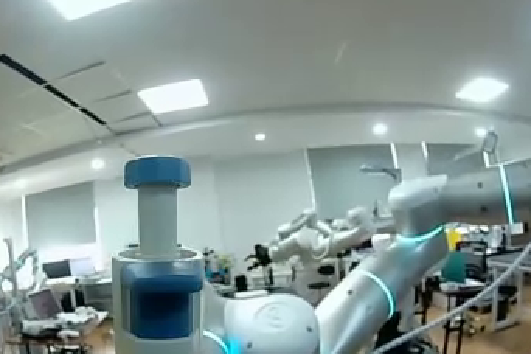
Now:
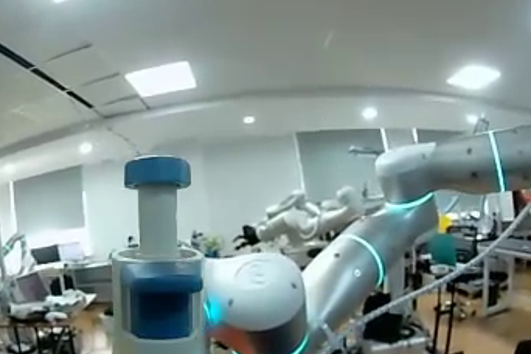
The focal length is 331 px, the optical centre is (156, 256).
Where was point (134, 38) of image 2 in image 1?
[147, 56]
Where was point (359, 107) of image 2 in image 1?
[369, 123]
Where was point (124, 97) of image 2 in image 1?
[137, 114]
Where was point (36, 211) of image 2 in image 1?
[48, 227]
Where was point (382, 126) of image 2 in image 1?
[392, 141]
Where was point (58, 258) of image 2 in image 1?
[69, 273]
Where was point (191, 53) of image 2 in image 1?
[202, 70]
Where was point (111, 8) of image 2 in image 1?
[123, 26]
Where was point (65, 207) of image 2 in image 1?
[77, 222]
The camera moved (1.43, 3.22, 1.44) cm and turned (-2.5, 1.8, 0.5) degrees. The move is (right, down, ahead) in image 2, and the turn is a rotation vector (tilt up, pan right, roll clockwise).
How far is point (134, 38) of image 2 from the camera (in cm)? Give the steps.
Match in image 1: (147, 56)
Lens distortion: too large to triangulate
Estimated depth ≈ 206.1 cm
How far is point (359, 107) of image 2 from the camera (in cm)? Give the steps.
Match in image 1: (369, 123)
Lens distortion: too large to triangulate
Estimated depth ≈ 345.2 cm
